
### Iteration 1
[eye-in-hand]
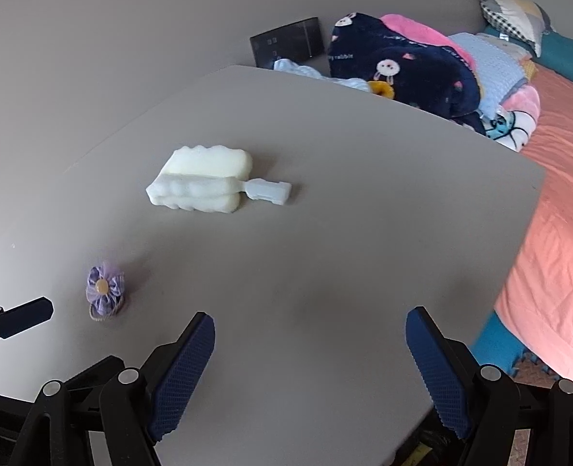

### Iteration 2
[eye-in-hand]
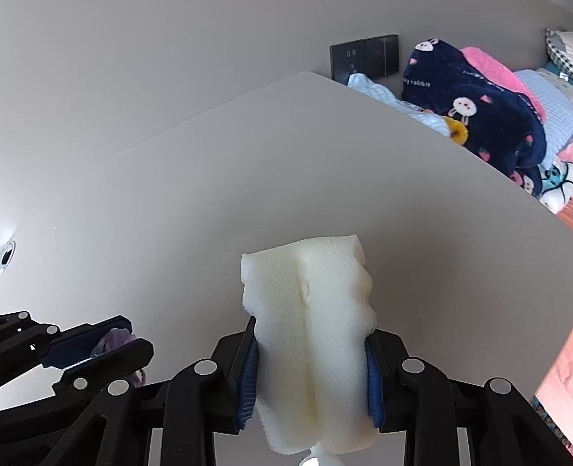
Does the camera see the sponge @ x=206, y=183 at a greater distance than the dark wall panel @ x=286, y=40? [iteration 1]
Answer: no
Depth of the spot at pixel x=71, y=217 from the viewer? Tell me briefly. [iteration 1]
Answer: It's about 278 mm away.
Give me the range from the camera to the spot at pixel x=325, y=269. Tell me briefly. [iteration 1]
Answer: Estimated at 175 mm.
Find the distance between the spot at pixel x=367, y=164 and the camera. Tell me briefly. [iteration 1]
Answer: Depth: 226 mm.
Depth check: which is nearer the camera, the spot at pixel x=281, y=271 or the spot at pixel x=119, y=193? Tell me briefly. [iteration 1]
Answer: the spot at pixel x=281, y=271
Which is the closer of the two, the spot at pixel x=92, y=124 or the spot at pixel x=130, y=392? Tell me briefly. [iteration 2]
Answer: The spot at pixel x=130, y=392 is the nearer one.
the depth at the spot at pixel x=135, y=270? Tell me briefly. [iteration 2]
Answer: I'd estimate 241 mm.
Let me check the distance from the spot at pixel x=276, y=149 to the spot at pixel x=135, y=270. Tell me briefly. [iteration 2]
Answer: Around 189 mm, point to point.
